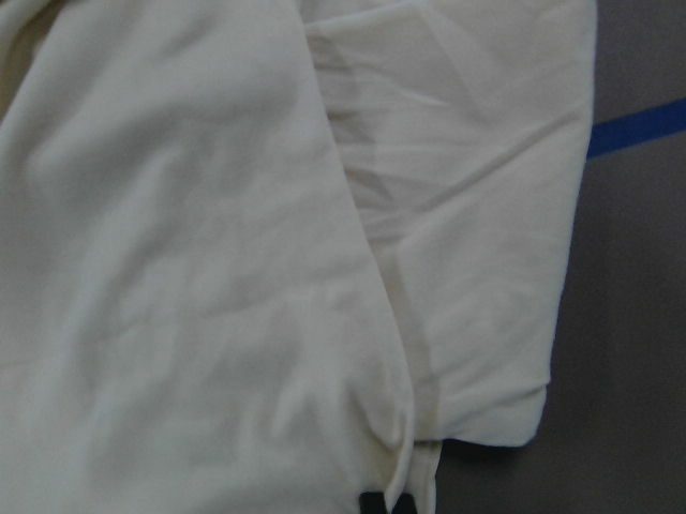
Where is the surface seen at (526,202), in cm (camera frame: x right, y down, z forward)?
(5.8, -1.7, 15.8)

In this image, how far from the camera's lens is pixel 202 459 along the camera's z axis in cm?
16.0

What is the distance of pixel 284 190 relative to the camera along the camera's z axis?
16.3 centimetres

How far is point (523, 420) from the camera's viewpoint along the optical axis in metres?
0.155

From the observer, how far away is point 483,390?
0.506 feet

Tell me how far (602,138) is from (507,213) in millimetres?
39

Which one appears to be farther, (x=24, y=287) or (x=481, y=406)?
(x=24, y=287)

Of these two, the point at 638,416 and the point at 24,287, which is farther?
the point at 24,287

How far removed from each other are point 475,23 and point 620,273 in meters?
0.092

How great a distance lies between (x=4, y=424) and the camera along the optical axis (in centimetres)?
17.1

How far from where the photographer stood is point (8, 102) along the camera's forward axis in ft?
0.586

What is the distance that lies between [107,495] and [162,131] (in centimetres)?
12.3

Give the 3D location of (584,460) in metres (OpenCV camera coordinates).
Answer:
(0.075, 0.065, 0.155)

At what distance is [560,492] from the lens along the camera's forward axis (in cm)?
15.5

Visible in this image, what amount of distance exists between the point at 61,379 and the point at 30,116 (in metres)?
0.094

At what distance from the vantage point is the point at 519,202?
159 millimetres

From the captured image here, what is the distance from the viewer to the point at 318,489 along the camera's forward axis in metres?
0.156

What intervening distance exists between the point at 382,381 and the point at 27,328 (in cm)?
12.5

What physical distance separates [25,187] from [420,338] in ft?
0.480

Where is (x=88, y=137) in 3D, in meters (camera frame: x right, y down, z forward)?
(-0.088, -0.041, 0.170)
